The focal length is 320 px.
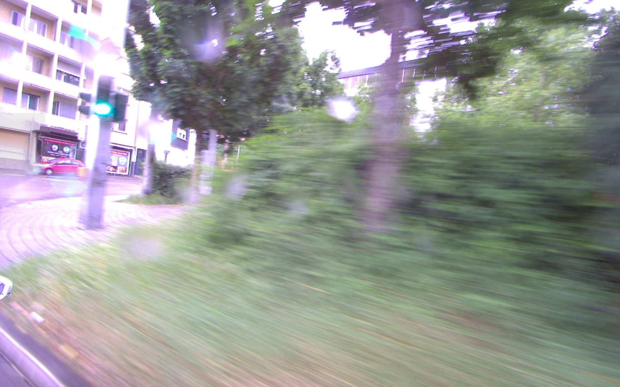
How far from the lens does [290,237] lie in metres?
3.02

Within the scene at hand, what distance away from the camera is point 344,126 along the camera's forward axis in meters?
3.77

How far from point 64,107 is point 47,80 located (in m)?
2.77

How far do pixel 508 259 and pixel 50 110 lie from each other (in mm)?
34903

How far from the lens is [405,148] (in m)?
3.35

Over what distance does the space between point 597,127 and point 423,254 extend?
1658 mm

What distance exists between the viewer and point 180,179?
40.7ft

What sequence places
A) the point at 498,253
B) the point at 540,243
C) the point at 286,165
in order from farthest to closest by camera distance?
the point at 286,165
the point at 540,243
the point at 498,253

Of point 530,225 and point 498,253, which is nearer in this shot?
point 498,253

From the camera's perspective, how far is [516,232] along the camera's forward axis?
2815 mm

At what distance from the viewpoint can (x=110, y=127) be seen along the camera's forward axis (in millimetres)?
6622

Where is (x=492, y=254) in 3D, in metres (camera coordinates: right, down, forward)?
(1.51, 0.42, 2.66)

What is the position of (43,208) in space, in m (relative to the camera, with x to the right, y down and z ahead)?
(-7.82, 0.19, 9.30)

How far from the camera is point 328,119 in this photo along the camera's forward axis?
4.11 meters

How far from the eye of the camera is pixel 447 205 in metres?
3.02

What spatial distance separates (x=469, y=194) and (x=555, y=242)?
79cm

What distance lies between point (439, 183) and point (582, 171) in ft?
4.79

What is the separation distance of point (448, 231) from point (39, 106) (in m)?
35.5

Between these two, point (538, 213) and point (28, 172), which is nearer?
point (538, 213)

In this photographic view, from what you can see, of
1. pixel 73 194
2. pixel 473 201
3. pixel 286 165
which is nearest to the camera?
pixel 473 201

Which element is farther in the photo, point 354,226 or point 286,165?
point 286,165

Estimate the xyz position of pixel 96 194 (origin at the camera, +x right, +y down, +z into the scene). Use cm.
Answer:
(-443, -15, 656)

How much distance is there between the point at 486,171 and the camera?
2.95m
